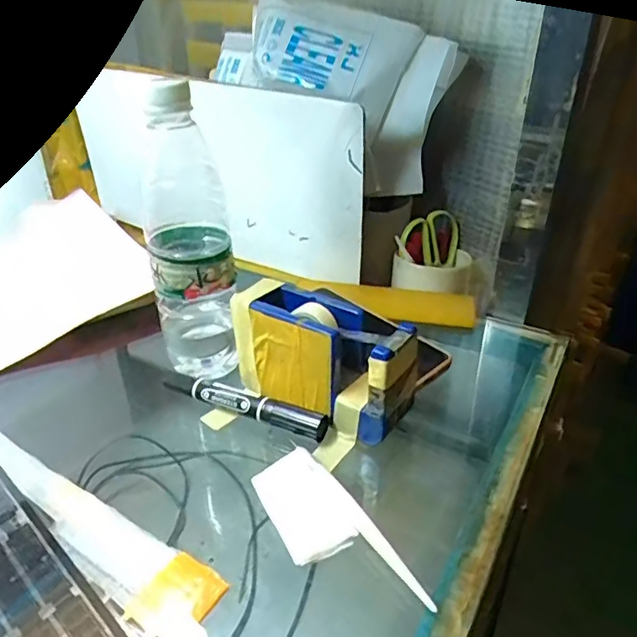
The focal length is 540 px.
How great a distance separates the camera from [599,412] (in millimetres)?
1415

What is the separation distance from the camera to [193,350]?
0.436m

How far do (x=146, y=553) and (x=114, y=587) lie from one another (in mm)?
24

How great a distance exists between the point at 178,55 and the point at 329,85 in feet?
1.319

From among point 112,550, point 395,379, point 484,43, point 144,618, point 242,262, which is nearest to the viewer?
point 144,618

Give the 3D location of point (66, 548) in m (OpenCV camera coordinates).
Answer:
(-0.142, 0.130, 0.305)

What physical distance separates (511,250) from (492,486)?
0.418m

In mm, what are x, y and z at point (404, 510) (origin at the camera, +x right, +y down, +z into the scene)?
(87, 195, 548)

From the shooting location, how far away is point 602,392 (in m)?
1.386

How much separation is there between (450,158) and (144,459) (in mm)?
462

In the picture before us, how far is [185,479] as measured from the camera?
0.573 meters

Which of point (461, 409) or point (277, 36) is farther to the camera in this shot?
point (461, 409)

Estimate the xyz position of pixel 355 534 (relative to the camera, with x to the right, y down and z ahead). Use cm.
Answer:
(2.1, 12.5, 31.2)

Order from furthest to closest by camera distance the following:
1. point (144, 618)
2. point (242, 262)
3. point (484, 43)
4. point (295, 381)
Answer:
point (242, 262) → point (484, 43) → point (295, 381) → point (144, 618)

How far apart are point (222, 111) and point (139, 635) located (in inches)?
18.84

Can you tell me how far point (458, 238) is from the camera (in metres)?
0.621

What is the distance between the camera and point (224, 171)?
0.605m

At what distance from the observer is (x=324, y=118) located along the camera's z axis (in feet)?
1.645

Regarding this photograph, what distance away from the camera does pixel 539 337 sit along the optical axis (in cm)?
50.9

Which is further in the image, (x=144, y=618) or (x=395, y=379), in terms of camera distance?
(x=395, y=379)

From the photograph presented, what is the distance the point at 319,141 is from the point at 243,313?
214 mm

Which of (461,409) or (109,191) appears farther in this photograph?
(109,191)

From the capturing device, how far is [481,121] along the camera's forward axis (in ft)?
1.809
